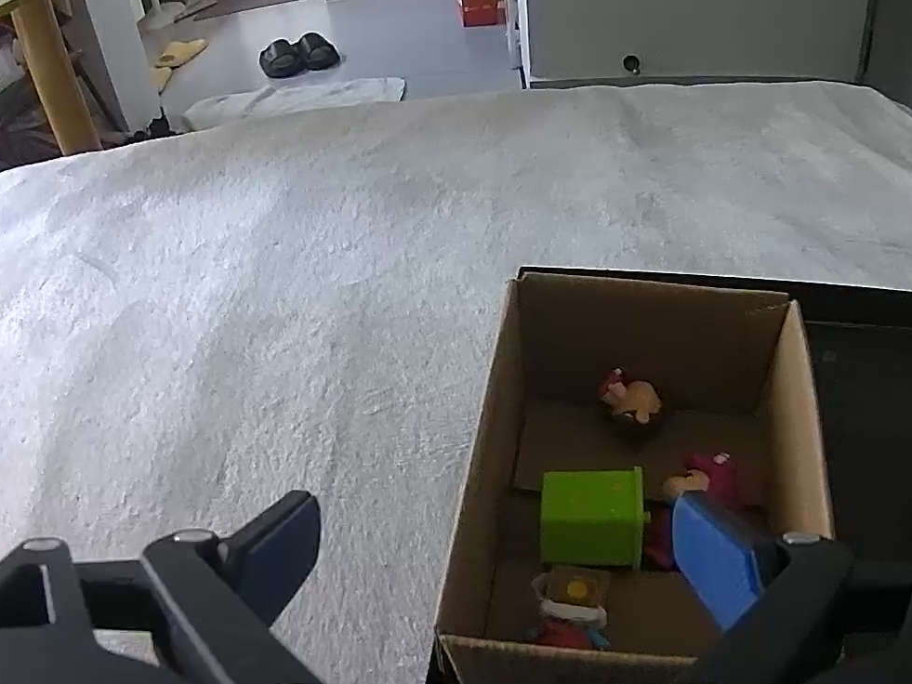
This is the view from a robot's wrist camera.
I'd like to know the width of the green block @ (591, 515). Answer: about 1.9 inches
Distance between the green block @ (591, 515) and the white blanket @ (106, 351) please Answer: about 15.8 inches
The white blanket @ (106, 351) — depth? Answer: about 19.1 inches
